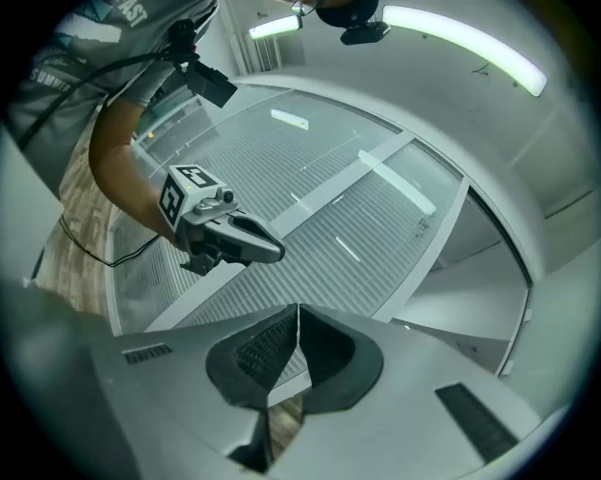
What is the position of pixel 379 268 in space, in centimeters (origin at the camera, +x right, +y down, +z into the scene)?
(27.2, 9.9, 45.3)

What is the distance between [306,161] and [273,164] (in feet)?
0.521

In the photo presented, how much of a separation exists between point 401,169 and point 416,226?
286 mm

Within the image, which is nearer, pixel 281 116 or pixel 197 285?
pixel 197 285

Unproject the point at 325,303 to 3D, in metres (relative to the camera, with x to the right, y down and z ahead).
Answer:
(0.084, 0.212, 0.452)

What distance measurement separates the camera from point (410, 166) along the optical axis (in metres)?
0.547

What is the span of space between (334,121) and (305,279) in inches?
34.70

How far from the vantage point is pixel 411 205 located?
0.497m

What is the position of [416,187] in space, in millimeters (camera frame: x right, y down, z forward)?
(520, -231, 515)

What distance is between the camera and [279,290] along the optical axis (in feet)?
1.555

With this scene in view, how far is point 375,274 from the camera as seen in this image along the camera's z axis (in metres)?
0.451

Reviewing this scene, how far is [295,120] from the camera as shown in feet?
2.382

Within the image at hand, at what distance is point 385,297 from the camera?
1.373 ft

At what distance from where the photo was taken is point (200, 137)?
0.807 m

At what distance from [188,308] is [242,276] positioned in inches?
11.21

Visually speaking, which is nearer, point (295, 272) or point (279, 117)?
point (295, 272)

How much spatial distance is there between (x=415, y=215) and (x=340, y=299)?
0.444m

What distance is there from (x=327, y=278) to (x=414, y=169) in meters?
0.654

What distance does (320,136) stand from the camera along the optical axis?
2.151ft

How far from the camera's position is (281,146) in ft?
2.160

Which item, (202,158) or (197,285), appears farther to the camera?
(202,158)
